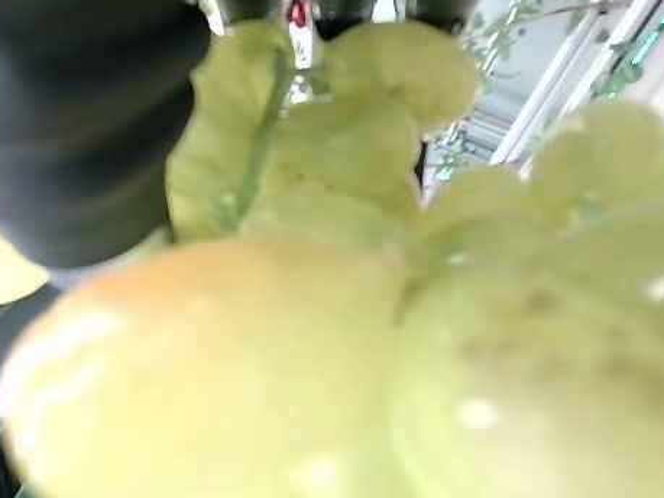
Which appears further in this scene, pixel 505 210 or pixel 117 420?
pixel 505 210

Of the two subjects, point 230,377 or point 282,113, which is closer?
point 230,377

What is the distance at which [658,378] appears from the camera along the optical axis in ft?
0.219

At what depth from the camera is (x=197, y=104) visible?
0.074 m

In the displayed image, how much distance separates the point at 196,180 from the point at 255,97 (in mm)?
19

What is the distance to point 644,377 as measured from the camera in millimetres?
67

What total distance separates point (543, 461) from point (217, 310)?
46 mm

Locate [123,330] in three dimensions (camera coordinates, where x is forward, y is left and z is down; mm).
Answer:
(58, 28, 11)

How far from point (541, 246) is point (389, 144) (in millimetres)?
30

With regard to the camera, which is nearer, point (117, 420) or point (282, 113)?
point (117, 420)

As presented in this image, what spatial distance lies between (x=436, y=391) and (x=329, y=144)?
0.145 feet

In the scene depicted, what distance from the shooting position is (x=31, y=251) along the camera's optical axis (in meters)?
0.071

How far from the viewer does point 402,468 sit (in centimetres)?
6.9

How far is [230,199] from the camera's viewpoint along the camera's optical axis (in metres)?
0.080

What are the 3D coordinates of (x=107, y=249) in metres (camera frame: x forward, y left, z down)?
(0.074, 0.038, 0.000)

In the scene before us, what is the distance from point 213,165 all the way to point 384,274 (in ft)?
0.113

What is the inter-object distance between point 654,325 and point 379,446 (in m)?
0.042

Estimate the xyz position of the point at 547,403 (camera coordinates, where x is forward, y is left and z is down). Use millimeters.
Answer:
(65, -28, 20)

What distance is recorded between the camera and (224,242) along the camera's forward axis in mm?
71

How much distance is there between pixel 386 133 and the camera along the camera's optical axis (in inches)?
3.26

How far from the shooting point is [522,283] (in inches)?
2.88
